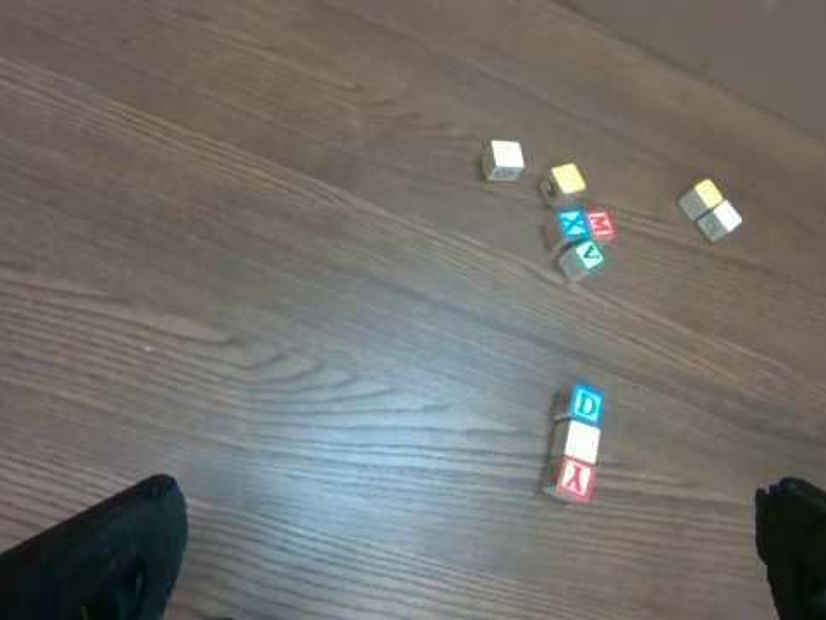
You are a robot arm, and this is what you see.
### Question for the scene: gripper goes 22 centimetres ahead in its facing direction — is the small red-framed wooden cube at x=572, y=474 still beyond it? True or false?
true

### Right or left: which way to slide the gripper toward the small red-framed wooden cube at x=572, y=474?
right

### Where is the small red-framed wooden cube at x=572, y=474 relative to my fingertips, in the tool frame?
8.6 centimetres to the right, 25.4 centimetres down, 28.8 centimetres forward

